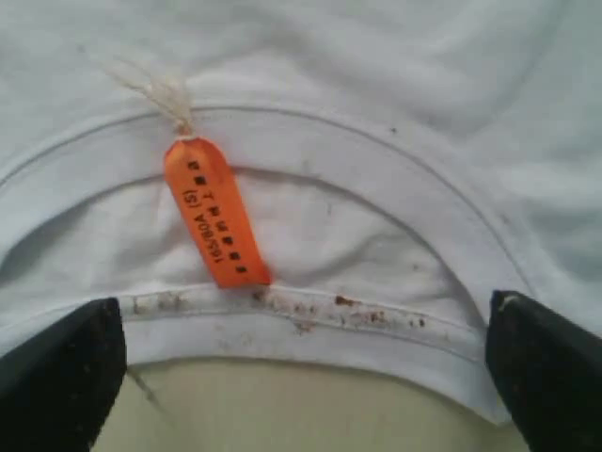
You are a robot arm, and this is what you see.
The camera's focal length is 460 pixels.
The estimated depth of the T-shirt from the camera is 5 inches.
The overall length of the orange neck tag near column 199, row 176 works out to 2 inches.
The orange neck tag near column 199, row 176 is at a depth of 5 inches.
